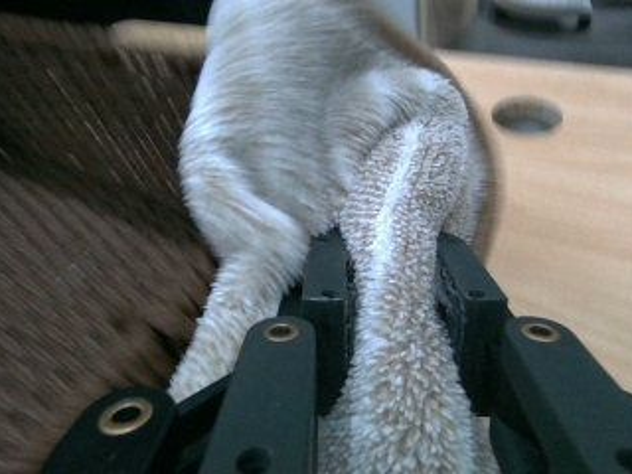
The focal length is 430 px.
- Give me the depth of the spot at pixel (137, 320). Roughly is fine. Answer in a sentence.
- In this image, the depth of the spot at pixel (137, 320) is roughly 23 cm.
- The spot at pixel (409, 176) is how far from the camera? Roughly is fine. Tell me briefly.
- The depth of the spot at pixel (409, 176) is 10 cm.
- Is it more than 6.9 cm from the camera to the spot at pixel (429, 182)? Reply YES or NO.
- YES
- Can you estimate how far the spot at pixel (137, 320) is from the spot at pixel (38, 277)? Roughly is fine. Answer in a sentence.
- The straight-line distance between the spot at pixel (38, 277) and the spot at pixel (137, 320) is 8 cm.
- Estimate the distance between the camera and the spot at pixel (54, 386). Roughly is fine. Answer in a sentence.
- The range from the camera to the spot at pixel (54, 386) is 22 cm.
